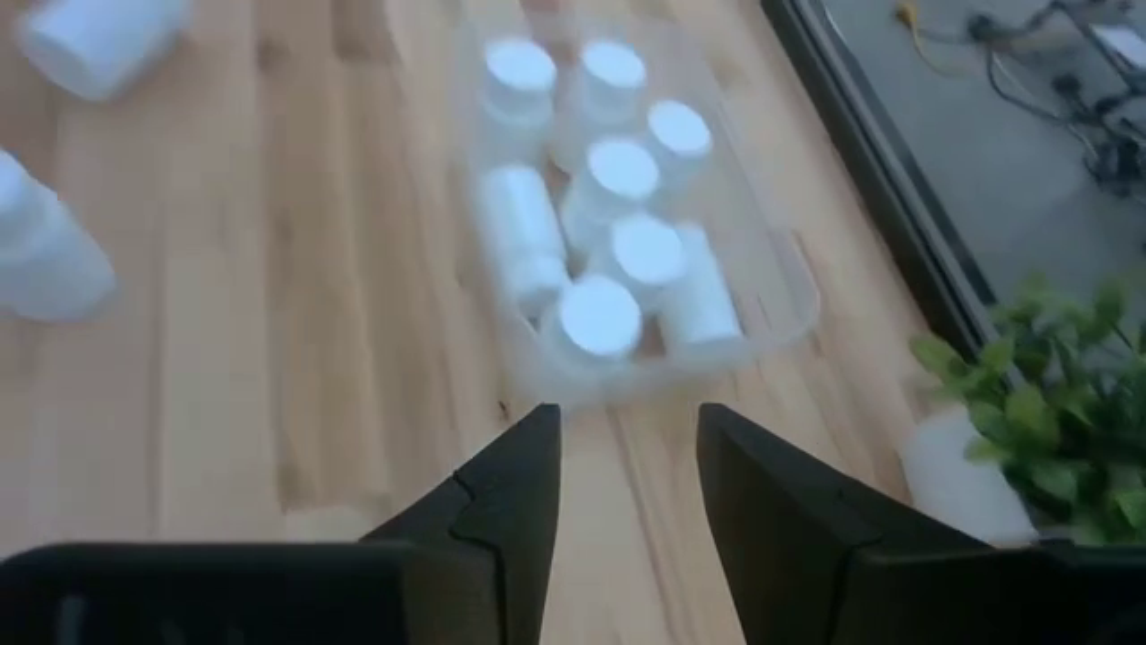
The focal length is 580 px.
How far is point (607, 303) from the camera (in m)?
0.24
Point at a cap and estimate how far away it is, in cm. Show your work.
Location: (520, 63)
Edges: (486, 76), (555, 76)
Size in the image = 555 - 486 = 69 px
Actual size ~ 3.5 cm
Distance from the camera = focal length * actual size / size in the image = 580 * 3.5 / 69 = 29.4 cm
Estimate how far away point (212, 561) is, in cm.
3.5
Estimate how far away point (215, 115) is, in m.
0.31
